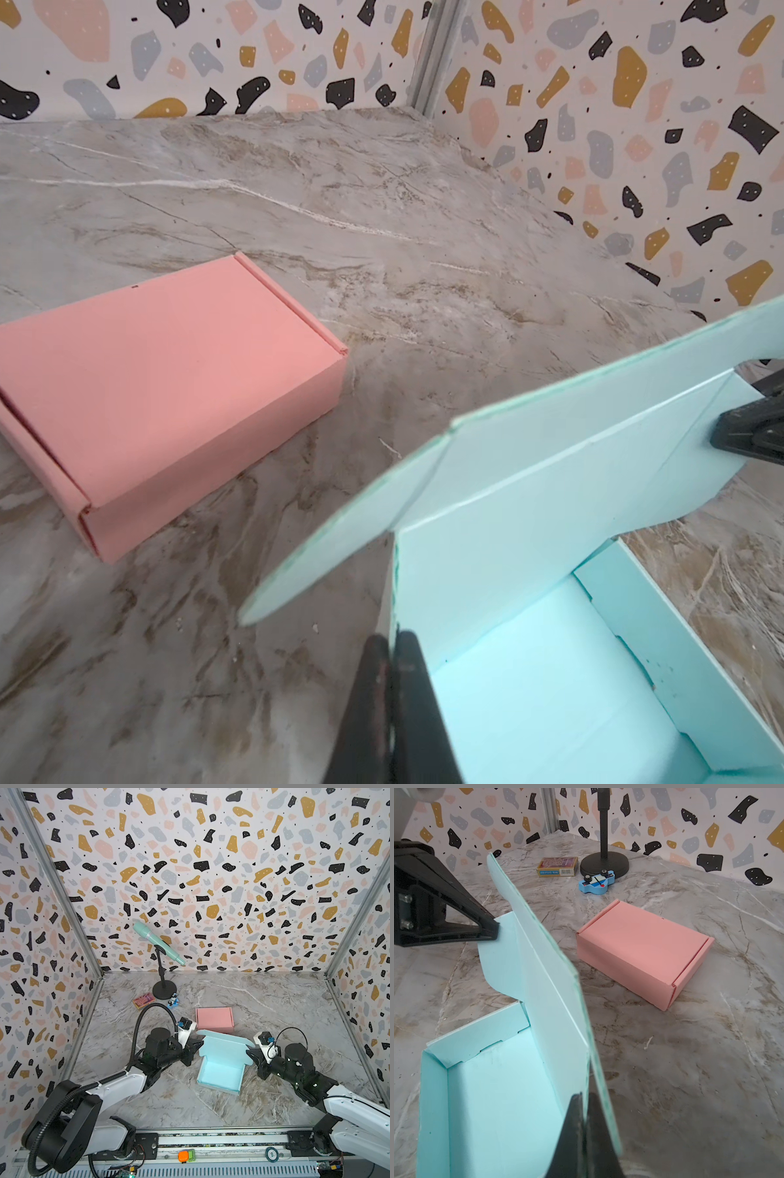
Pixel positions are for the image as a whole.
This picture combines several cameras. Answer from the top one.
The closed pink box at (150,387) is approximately 110 millimeters in width.
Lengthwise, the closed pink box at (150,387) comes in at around 155 millimeters.
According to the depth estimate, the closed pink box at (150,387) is 205 millimeters from the camera.
